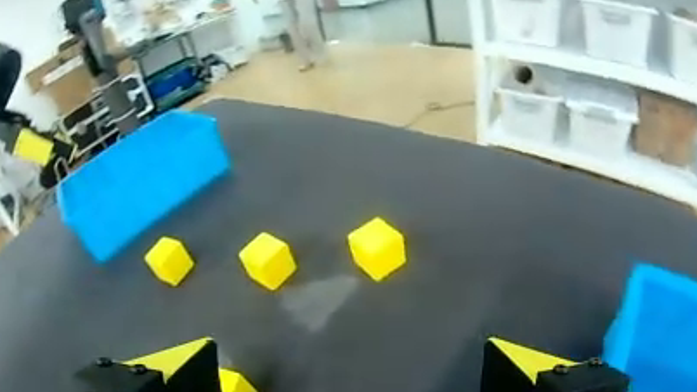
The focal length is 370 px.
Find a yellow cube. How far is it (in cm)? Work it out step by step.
Location: (377, 245)
Endpoints: (363, 226), (394, 270)
Size in pixels = √((394 - 363)² + (270 - 226)²) = 54 px
True size ≈ 4.1 cm
Depth = focal length × true size / size in pixels = 370 × 4.1 / 54 = 28.1 cm
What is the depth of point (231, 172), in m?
0.45
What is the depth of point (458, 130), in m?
1.86
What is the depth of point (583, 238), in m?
0.26
